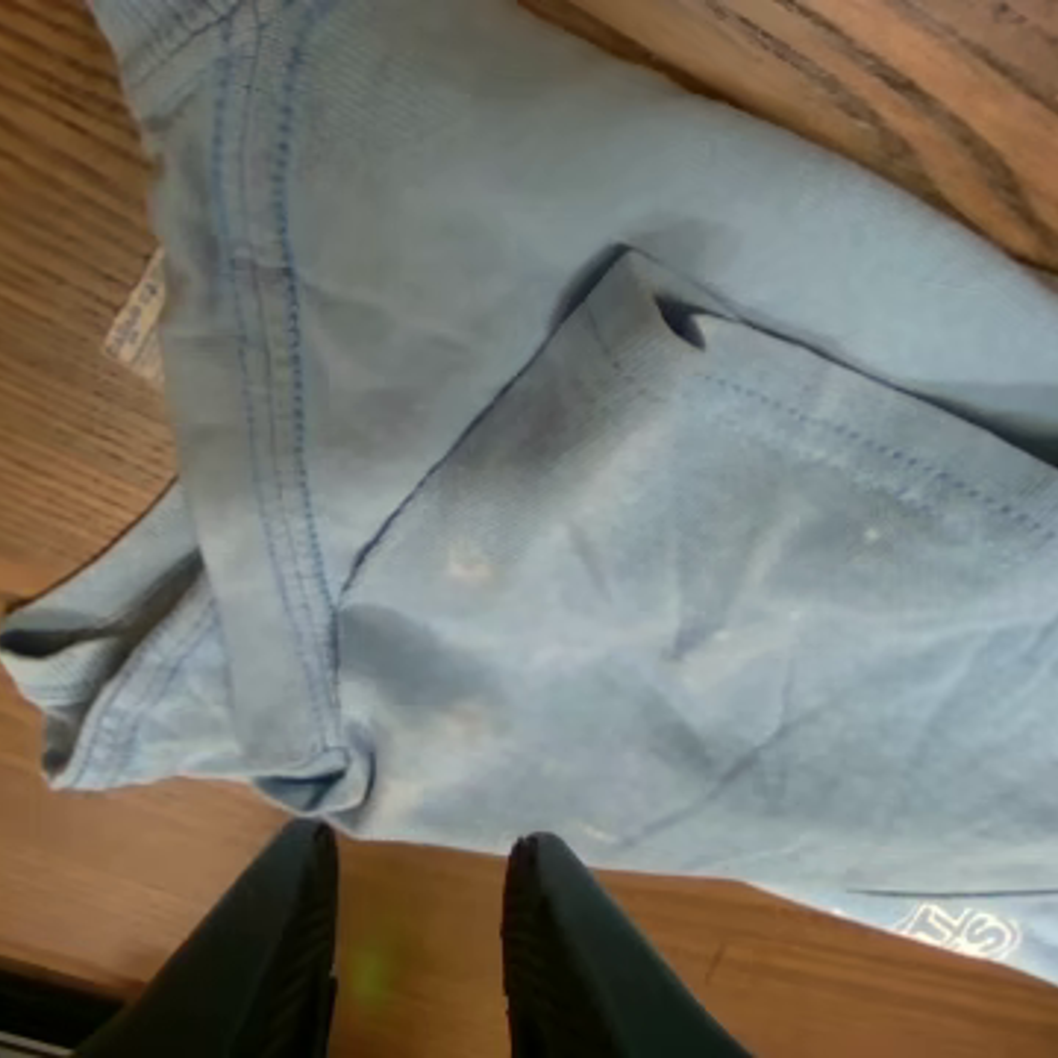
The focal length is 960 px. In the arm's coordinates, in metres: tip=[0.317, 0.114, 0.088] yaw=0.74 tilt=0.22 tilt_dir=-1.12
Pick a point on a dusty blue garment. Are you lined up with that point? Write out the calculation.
Dusty blue garment: at (733, 542)
Going straight down, the gripper lands at: (456, 408)
Offset right in the image ≈ 0.051 m
Offset up in the image ≈ -0.022 m
Image right, in the arm's axes = (cos(yaw), sin(yaw)) = (cos(0.74), sin(0.74)) = (0.738, 0.674)
Image up, in the arm's axes = (-sin(yaw), cos(yaw)) = (-0.674, 0.738)
Move = offset right × image right + offset up × image up = 0.051 × (0.738, 0.674) + (-0.022) × (-0.674, 0.738) = (0.052, 0.018) m
Target = tip + move = (0.317, 0.114) + (0.052, 0.018) = (0.369, 0.132) m
Length of the move = √(0.052² + 0.018²) = 0.055 m
Lined up (within 0.02 m)? 0.055 ≥ 0.02, so no
